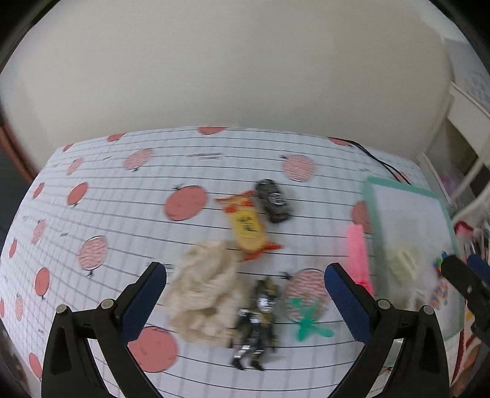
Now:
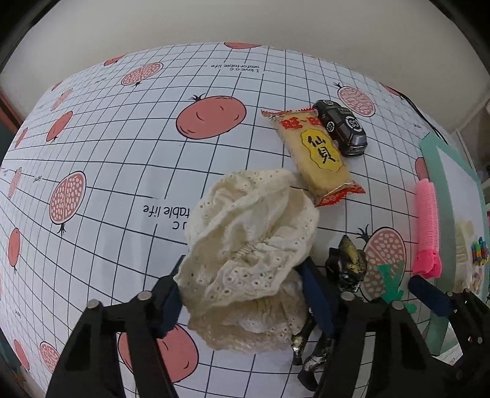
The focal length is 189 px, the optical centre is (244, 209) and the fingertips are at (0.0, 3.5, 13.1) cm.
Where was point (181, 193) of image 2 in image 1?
[169, 255]
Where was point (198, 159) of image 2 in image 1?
[179, 235]
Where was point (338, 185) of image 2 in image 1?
[257, 247]
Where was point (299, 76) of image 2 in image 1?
[252, 157]
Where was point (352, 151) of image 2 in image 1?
[279, 218]
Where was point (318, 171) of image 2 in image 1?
[243, 239]
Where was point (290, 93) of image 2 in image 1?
[241, 176]
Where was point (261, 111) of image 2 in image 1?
[216, 198]
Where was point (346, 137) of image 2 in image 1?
[271, 210]
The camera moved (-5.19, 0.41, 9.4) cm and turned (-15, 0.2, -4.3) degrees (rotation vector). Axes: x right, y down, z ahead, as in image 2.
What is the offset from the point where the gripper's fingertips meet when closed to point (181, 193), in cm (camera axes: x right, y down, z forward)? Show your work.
Match in image 1: (169, 255)
Lens distortion: too large to triangulate
Depth ≈ 13.5 cm
Right of the camera ≈ -4.8 cm
Down from the camera ≈ -1.3 cm
Offset = (right, down, depth) - fingertips = (-4.8, -1.3, 13.5) - (0.0, 3.5, 13.1) = (-4.8, -4.8, 0.4) cm
Between the fingers? no
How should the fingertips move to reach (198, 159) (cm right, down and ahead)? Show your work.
Match in image 1: (179, 235)
Lens distortion: too large to triangulate
Depth ≈ 14.5 cm
Right of the camera ≈ -3.7 cm
Down from the camera ≈ -4.0 cm
Offset = (right, down, depth) - fingertips = (-3.7, -4.0, 14.5) - (0.0, 3.5, 13.1) = (-3.7, -7.5, 1.4) cm
Between the fingers? no
